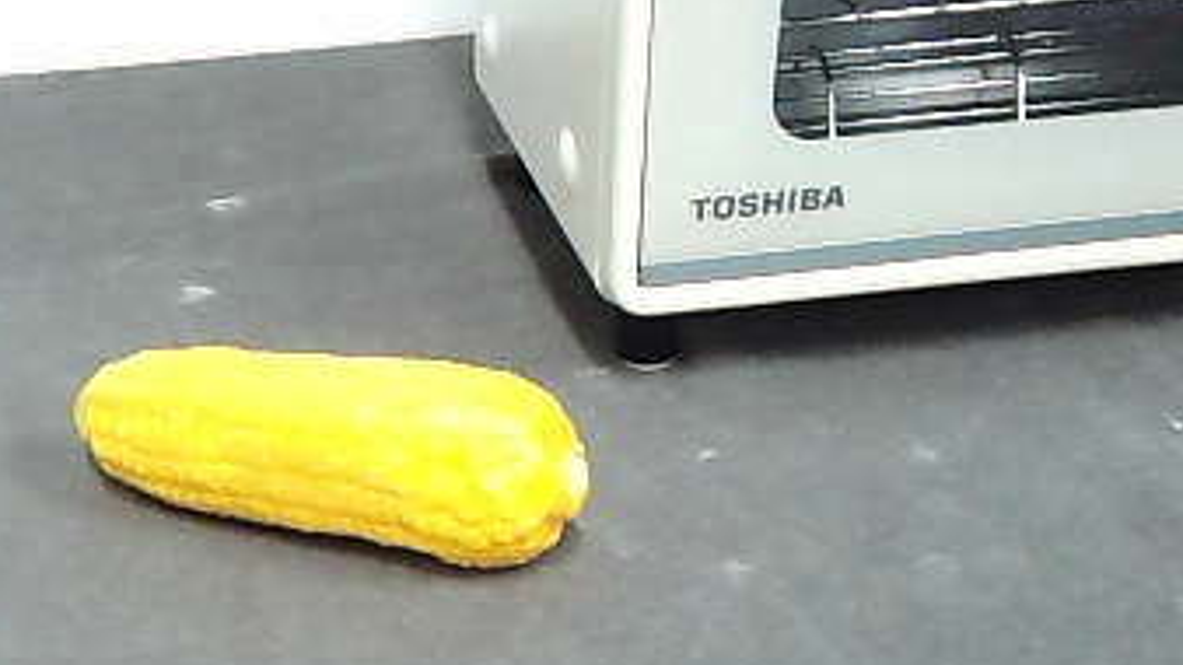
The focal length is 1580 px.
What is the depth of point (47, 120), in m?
0.660
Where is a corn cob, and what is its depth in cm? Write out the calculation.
Position in the image: (330, 453)
Opposite edges: (318, 532), (347, 360)
Size in the image = sqrt((347 - 318)^2 + (532 - 360)^2) = 174 px
Actual size ≈ 4.1 cm
Distance from the camera = focal length * actual size / size in the image = 1580 * 4.1 / 174 = 37.2 cm
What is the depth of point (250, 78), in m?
0.698
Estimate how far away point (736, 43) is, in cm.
39.0
